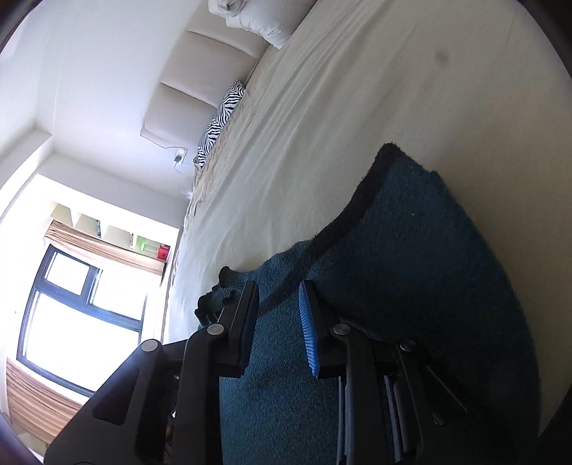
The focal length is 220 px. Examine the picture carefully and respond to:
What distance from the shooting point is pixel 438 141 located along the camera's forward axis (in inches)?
3.37

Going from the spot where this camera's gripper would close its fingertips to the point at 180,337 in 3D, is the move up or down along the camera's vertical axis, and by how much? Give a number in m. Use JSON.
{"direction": "down", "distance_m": 0.227}

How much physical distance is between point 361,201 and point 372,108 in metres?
0.076

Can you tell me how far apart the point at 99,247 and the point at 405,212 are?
289.7 centimetres

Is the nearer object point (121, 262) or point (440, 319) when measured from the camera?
point (440, 319)

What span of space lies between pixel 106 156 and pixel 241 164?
2.188 metres

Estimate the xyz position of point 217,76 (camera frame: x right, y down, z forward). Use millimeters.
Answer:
(-424, -1051, 1209)

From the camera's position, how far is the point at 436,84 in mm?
88

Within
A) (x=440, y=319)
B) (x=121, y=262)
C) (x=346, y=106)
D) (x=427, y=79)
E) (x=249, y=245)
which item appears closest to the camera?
(x=440, y=319)

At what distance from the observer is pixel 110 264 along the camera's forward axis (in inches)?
80.15

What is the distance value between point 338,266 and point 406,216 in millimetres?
47

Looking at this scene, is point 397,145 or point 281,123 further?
point 281,123

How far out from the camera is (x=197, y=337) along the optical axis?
70 mm

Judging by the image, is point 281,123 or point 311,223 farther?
point 281,123

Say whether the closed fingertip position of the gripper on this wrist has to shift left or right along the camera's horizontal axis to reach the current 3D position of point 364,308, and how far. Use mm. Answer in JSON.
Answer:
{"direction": "right", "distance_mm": 41}

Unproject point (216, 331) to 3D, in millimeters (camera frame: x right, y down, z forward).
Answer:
(-24, 37, 74)

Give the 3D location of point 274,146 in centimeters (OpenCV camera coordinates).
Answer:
(-0.7, -11.4, 28.7)

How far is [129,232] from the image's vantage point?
1.963 m

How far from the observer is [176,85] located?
1.237 metres

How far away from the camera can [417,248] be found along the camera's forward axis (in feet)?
0.288

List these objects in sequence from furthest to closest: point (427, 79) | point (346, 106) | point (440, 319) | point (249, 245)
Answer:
point (249, 245), point (346, 106), point (427, 79), point (440, 319)

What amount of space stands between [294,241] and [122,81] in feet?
6.775

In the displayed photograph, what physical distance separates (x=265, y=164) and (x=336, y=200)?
174 millimetres

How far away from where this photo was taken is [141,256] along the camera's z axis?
2211 mm

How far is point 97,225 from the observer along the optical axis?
200.9 cm

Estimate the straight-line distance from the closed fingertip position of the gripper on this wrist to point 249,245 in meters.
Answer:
0.133

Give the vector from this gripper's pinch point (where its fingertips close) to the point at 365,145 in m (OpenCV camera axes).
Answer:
(0.057, -0.094, 0.004)
